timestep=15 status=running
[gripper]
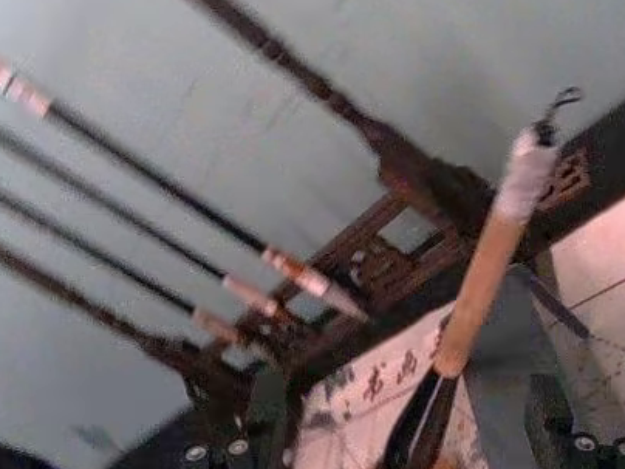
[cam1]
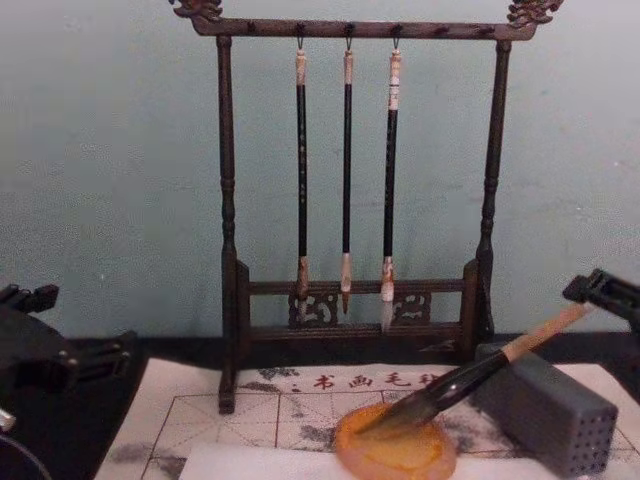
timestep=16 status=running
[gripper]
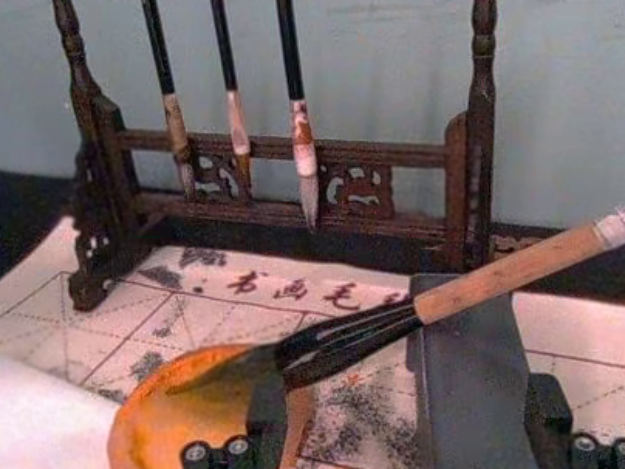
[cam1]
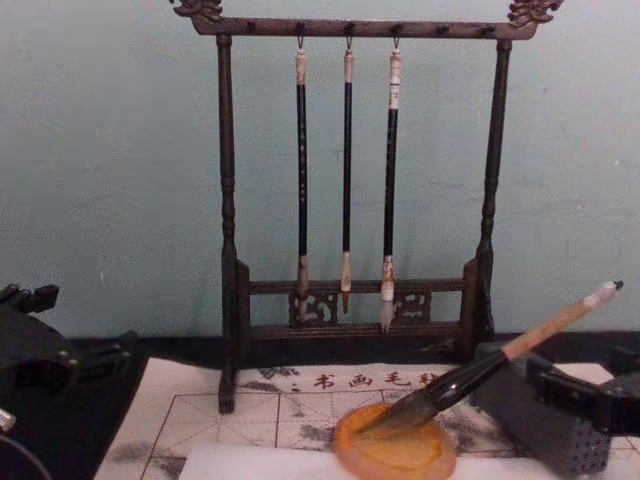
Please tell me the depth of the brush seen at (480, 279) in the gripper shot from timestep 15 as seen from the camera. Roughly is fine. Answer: ~230 millimeters
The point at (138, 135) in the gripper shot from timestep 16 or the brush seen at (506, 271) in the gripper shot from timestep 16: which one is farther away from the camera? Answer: the point at (138, 135) in the gripper shot from timestep 16
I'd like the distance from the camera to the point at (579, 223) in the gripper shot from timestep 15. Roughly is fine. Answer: ~347 millimeters
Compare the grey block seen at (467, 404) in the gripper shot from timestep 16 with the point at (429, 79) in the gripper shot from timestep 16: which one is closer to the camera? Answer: the grey block seen at (467, 404) in the gripper shot from timestep 16
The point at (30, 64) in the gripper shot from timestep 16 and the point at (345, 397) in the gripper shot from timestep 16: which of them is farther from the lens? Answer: the point at (30, 64) in the gripper shot from timestep 16
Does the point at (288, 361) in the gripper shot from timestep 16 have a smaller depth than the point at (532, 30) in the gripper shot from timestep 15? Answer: yes
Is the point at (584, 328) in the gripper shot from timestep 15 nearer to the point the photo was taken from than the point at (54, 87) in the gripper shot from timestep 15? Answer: yes
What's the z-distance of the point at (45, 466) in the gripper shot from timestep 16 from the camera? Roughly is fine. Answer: ~314 millimeters
